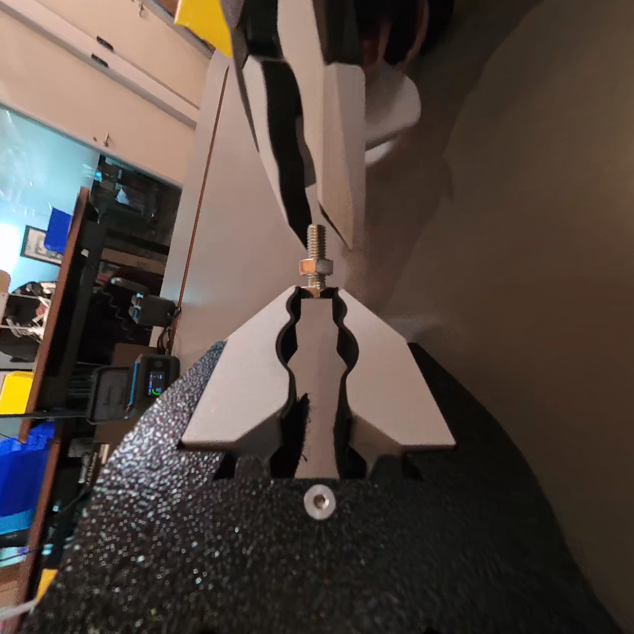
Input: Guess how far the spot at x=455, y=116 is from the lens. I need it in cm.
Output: Seen from the camera, the spot at x=455, y=116 lies at a depth of 13.6 centimeters.
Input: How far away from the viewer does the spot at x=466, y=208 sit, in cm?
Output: The distance between the lens and the spot at x=466, y=208 is 12.3 centimeters.
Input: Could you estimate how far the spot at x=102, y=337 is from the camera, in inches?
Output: In camera coordinates, the spot at x=102, y=337 has a depth of 54.8 inches.
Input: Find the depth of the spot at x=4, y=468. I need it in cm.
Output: Measured from the camera, the spot at x=4, y=468 is 118.3 centimeters away.
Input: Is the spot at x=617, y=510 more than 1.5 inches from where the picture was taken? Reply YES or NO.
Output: YES
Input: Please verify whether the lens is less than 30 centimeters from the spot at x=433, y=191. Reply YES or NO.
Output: YES
